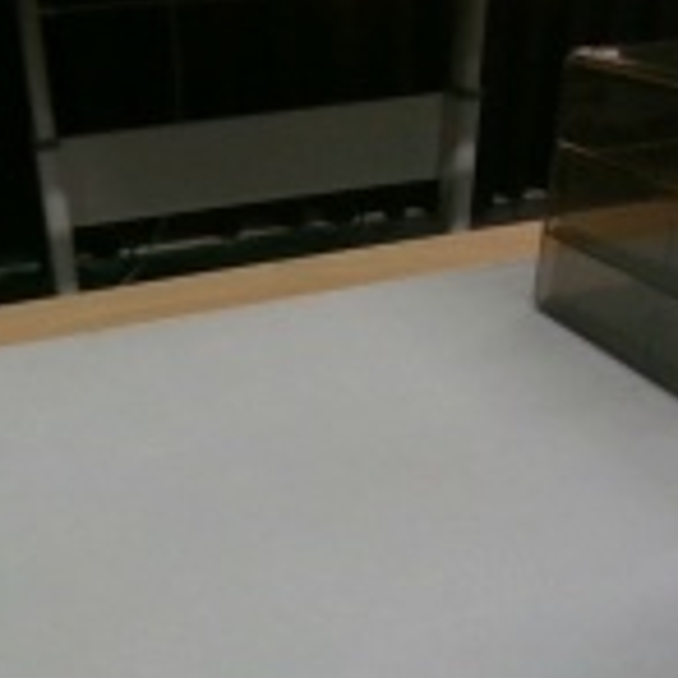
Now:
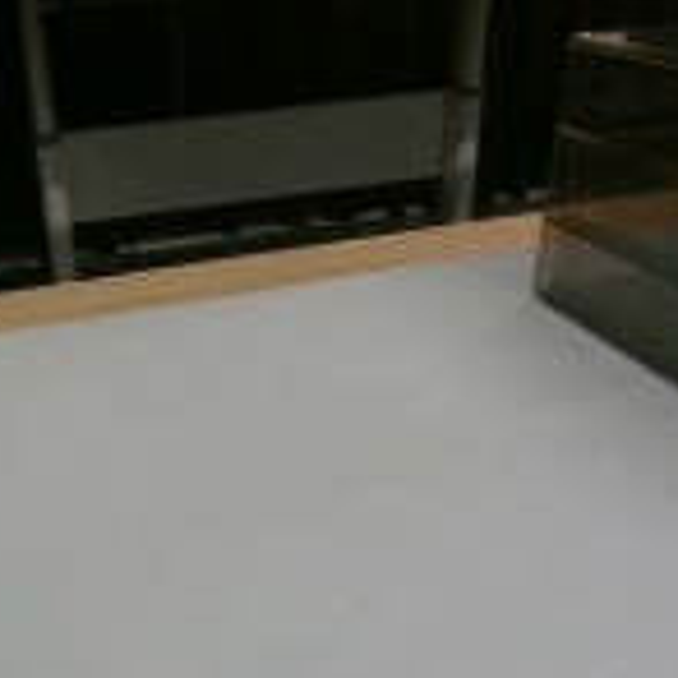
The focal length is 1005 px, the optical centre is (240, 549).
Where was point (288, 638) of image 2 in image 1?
[294, 652]
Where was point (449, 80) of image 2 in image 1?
[447, 83]
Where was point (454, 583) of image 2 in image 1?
[456, 596]
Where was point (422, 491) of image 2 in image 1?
[424, 503]
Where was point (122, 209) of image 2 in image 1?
[122, 214]
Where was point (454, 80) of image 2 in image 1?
[452, 82]
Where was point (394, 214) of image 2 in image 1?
[393, 216]
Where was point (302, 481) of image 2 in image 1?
[306, 495]
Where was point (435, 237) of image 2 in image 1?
[436, 246]
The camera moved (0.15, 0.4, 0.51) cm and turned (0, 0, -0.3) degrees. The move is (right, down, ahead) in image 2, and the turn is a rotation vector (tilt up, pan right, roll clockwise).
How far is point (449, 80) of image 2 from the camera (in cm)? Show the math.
In image 1: (447, 83)
Lens distortion: small
With the camera's turn undone = (447, 83) rotated by (0, 0, 0.3) degrees = (449, 84)
Disparity in y = 84 − 80 = 4 px, too small to triangulate
Estimated depth ≈ 184.2 cm
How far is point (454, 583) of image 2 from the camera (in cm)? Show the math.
In image 1: (456, 596)
Lens distortion: small
With the camera's turn undone = (456, 596) rotated by (0, 0, 0.3) degrees = (456, 597)
Disparity in y = 597 − 583 = 14 px
Pixels from centre = 597 − 549 = 48 px
Depth = (focal length × move down − pixels from centre × move ahead) ÷ disparity = (1005 × 0.4 − 48 × 0.51) ÷ 14 = (402 − 24.48) ÷ 14 = 377.52 ÷ 14 = 27.0 cm
